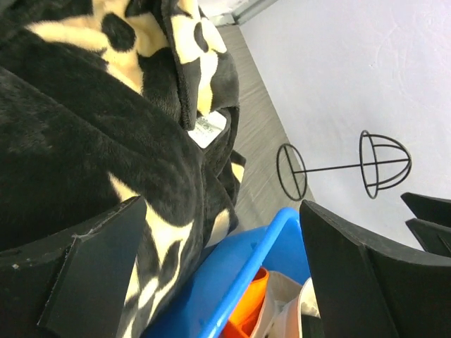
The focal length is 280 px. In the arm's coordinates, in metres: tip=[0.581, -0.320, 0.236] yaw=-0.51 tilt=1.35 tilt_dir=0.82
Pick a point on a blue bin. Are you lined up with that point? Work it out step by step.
Blue bin: pixel (202, 308)
Going straight down, the gripper lands at: (77, 234)
Gap right in the picture ≈ 0.097 m
Gap up in the picture ≈ -0.068 m
Picture right, in the arm's axes = (cos(yaw), sin(yaw)) = (cos(-0.51), sin(-0.51)) = (0.873, -0.488)
Picture up, in the arm's axes = (-sin(yaw), cos(yaw)) = (0.488, 0.873)
Move = gap right × picture right + gap up × picture up = 0.097 × (0.873, -0.488) + (-0.068) × (0.488, 0.873) = (0.051, -0.107) m
Goal = tip + move = (0.581, -0.320) + (0.051, -0.107) = (0.632, -0.427) m
Distance to move = √(0.051² + (-0.107)²) = 0.119 m
Lined up (within 0.02 m)? 0.119 ≥ 0.02, so no
